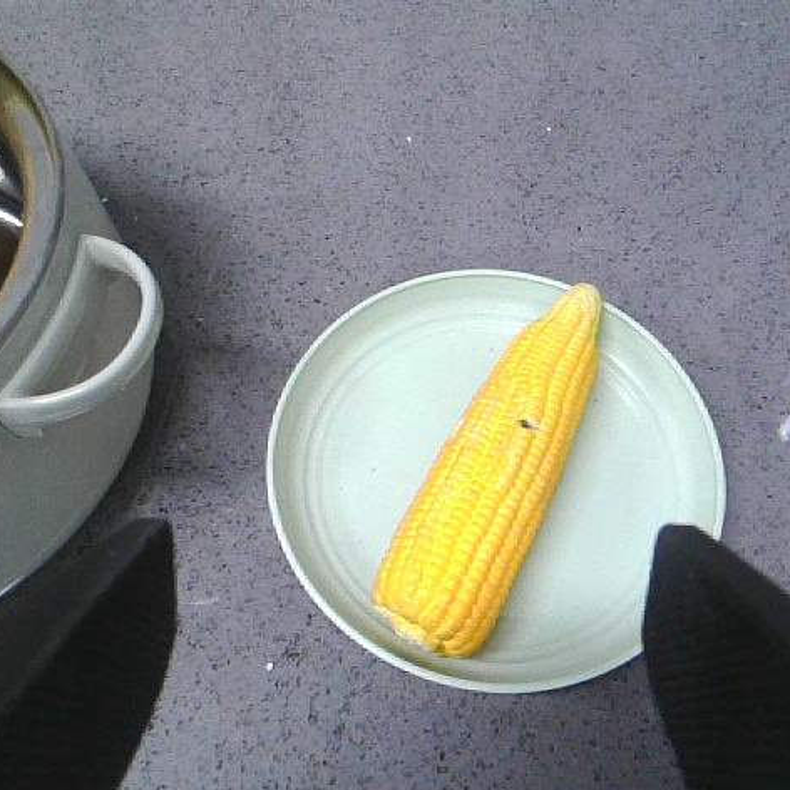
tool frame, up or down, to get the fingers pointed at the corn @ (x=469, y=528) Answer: down
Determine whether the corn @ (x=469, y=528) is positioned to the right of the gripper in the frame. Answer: yes
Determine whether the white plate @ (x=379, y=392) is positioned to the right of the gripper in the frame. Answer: no
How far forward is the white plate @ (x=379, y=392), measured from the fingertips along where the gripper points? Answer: approximately 0.263 m
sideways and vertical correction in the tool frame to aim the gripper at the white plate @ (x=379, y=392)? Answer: left by 0.016 m and down by 0.078 m
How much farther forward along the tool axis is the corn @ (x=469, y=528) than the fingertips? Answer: approximately 0.174 m
